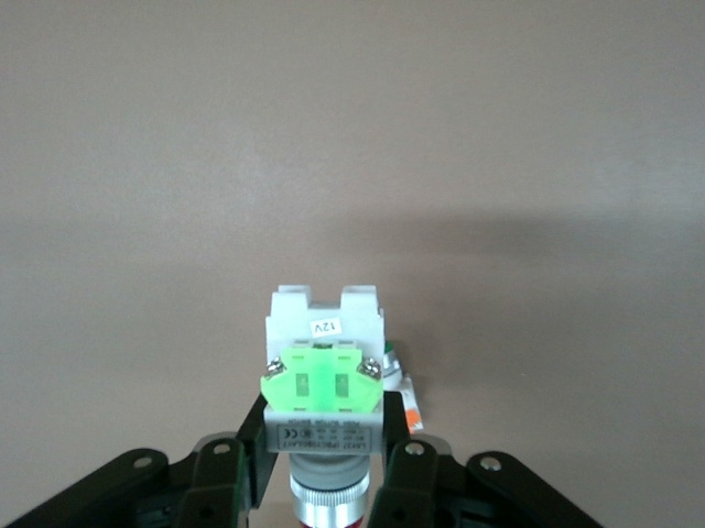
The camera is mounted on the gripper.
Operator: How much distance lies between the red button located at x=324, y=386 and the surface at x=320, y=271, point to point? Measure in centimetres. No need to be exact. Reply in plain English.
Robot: Between the red button located at x=324, y=386 and the surface at x=320, y=271, the distance is 18 cm.
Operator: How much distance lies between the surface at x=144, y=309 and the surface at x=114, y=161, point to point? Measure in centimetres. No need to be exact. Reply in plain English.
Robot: Between the surface at x=144, y=309 and the surface at x=114, y=161, the distance is 11 cm.
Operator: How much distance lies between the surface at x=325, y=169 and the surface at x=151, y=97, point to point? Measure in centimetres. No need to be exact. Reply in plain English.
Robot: Between the surface at x=325, y=169 and the surface at x=151, y=97, the distance is 13 cm.
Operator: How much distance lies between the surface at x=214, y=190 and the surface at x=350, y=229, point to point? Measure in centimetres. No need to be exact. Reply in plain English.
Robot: Between the surface at x=214, y=190 and the surface at x=350, y=229, the distance is 10 cm.
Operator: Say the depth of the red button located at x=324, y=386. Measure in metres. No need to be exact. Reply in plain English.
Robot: The range from the camera to the red button located at x=324, y=386 is 0.13 m.
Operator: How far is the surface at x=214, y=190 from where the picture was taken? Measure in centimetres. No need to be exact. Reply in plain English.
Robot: From the lens, the surface at x=214, y=190 is about 30 cm away.
